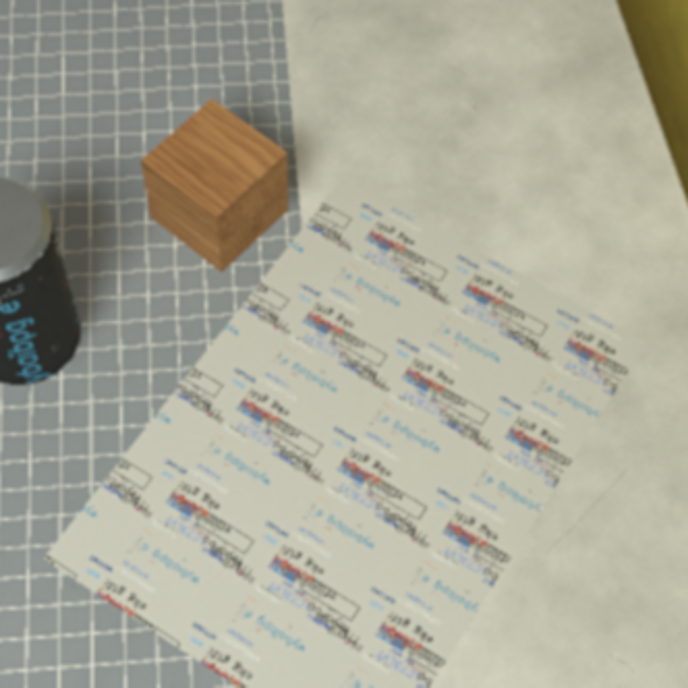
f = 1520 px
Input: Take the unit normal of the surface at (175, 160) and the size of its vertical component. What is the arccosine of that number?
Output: 0 degrees
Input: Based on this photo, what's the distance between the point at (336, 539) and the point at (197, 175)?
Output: 221 mm
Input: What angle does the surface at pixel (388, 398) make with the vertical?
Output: 90 degrees
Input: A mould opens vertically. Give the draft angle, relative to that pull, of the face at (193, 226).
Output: 0 degrees
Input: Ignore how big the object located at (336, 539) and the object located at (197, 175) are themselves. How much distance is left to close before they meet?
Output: 15 mm
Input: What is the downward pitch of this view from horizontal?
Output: 61 degrees
